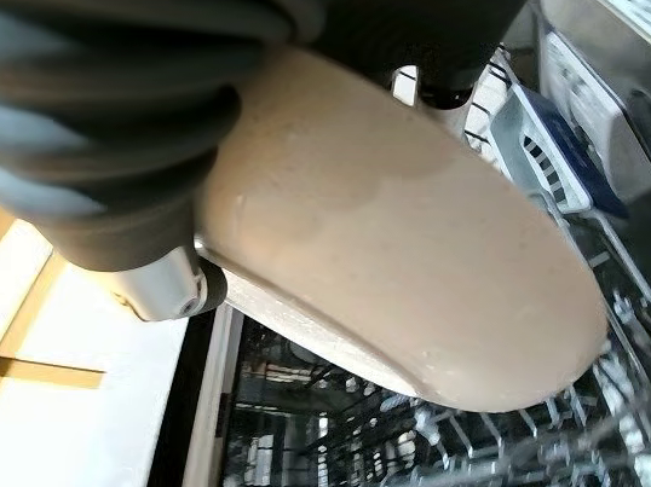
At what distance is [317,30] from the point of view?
61mm

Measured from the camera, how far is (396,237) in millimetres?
74

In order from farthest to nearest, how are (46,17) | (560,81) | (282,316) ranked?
(560,81) → (282,316) → (46,17)

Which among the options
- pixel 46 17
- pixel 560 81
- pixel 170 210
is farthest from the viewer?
pixel 560 81

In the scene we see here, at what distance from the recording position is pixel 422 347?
8.0cm

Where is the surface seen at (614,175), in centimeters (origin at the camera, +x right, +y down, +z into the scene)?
(21.7, -5.0, 30.6)

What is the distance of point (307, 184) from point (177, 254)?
0.103 ft

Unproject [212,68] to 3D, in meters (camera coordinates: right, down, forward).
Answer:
(-0.015, -0.023, 0.053)

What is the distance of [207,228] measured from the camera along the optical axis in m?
0.08

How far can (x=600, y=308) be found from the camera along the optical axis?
0.10 m

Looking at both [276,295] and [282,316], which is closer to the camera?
[276,295]

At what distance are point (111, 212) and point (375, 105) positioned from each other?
46mm

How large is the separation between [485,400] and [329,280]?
0.05m

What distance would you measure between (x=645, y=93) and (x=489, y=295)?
0.880 ft

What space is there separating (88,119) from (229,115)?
0.067 feet

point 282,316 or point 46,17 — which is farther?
point 282,316

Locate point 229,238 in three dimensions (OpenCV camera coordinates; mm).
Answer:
(-19, -1, 76)

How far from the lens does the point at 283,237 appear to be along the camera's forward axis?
7.5cm

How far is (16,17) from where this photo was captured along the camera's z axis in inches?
1.52

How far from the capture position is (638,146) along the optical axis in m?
0.28

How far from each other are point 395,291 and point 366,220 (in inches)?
0.62

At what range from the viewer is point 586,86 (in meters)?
0.29

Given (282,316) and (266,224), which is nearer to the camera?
(266,224)
